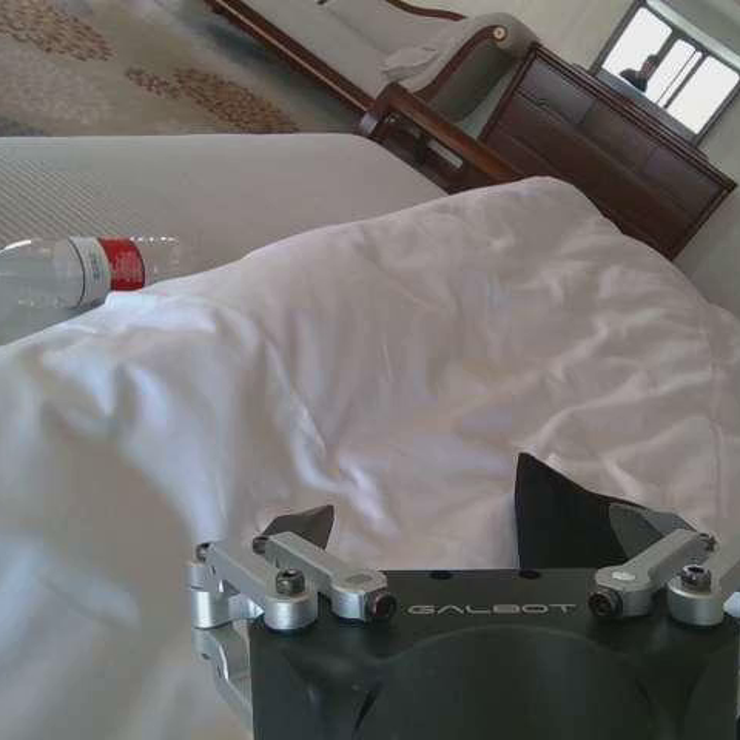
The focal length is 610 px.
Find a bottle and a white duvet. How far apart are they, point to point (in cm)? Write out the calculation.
Bottle: pixel (39, 273), depth ≈ 52.4 cm
White duvet: pixel (367, 369), depth ≈ 42.0 cm
Offset in the image plane ≈ 31.1 cm
Depth offset = 52.4 − 42.0 = 10.4 cm
Straight-line distance = √(offset in the image plane² + depth offset²) = √(31.1² + 10.4²) = 32.8 cm
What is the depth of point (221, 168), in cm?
99.3
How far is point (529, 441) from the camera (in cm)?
51.0
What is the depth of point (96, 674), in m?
0.212
